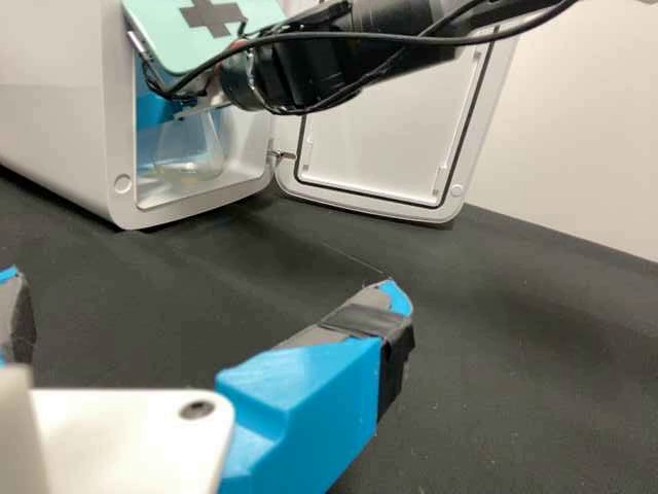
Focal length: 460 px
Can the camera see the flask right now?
Yes.
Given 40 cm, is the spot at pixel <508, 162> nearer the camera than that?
No.
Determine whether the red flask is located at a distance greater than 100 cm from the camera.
I can't tell, because I don't see any red flask.
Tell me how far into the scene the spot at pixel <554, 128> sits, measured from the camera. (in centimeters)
Approximately 68.8 cm.
